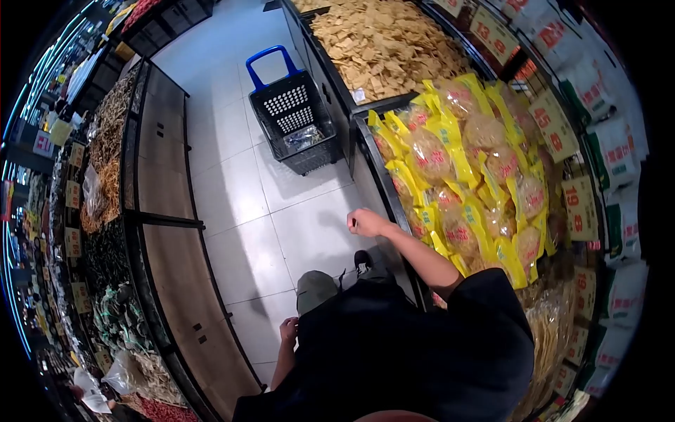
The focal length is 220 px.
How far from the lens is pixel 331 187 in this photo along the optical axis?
5.239ft

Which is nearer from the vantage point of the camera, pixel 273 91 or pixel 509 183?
pixel 509 183

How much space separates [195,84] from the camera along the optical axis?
7.003ft

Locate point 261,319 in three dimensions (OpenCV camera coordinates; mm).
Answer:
(-521, 891, 1579)

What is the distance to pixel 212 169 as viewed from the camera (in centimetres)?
177.0

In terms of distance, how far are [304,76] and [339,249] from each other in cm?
118.7

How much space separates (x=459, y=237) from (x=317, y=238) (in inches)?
45.35

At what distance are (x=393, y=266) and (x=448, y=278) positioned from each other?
0.804 metres

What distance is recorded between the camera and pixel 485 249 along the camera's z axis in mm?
421

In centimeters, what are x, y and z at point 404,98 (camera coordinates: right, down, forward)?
(31.2, -44.5, 72.4)

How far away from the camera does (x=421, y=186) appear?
0.643m

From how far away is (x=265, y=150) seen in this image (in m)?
1.738

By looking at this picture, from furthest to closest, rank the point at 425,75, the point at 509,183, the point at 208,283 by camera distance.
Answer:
the point at 208,283 → the point at 425,75 → the point at 509,183

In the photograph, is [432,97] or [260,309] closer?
[432,97]

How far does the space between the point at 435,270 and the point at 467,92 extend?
577mm

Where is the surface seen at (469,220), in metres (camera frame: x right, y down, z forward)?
(0.355, 0.020, 0.443)

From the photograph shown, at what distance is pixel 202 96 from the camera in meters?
2.018

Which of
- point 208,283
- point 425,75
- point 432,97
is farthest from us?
point 208,283

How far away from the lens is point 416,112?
0.644 metres

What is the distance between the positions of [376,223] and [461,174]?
0.926ft

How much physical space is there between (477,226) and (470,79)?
20.50 inches

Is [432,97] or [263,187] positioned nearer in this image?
[432,97]

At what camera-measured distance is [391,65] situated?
68.9 centimetres
